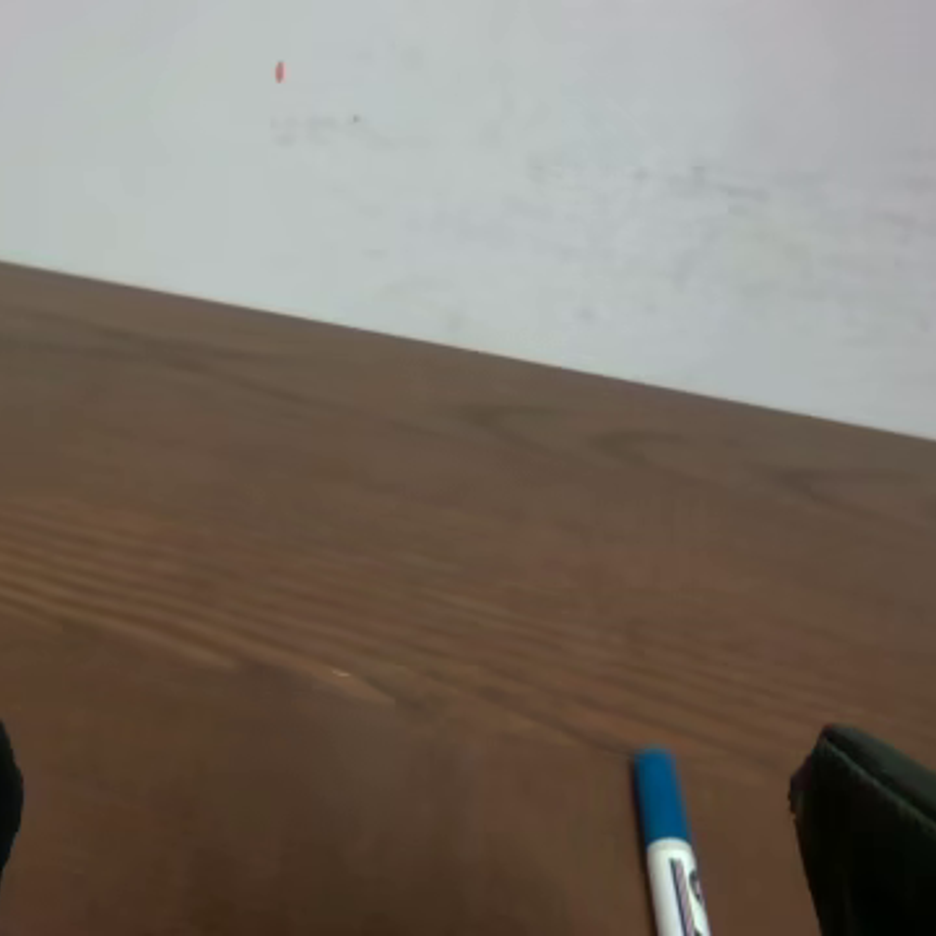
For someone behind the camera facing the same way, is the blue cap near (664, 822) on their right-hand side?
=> Yes
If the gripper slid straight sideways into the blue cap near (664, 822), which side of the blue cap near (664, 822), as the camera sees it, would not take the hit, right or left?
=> Right
